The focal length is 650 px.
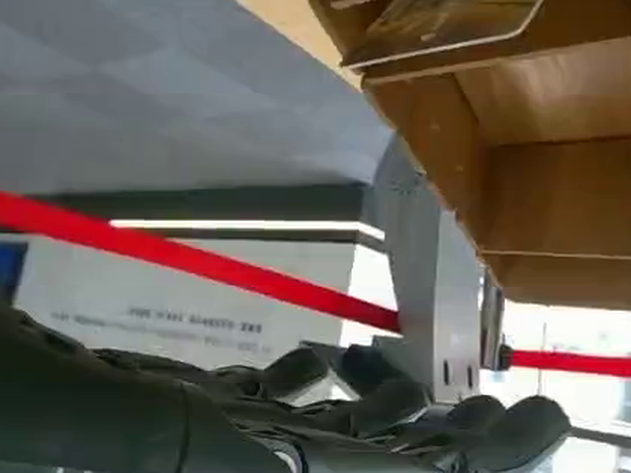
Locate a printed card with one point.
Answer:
(457, 8)

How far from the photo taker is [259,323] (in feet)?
12.01

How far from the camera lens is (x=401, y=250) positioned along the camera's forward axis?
140.3 centimetres

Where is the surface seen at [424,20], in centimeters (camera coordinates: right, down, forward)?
(2.9, -5.6, 16.8)

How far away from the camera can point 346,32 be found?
0.717 ft

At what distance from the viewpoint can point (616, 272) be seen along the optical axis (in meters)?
0.27

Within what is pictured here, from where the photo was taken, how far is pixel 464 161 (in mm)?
282

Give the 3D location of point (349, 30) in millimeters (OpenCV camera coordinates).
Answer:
(12, -69, 219)

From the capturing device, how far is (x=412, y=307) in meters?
1.35

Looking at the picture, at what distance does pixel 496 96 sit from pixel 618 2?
10.0 cm

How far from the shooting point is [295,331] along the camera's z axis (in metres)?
3.49

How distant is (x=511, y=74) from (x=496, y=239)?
0.07m

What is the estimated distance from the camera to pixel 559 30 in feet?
0.59
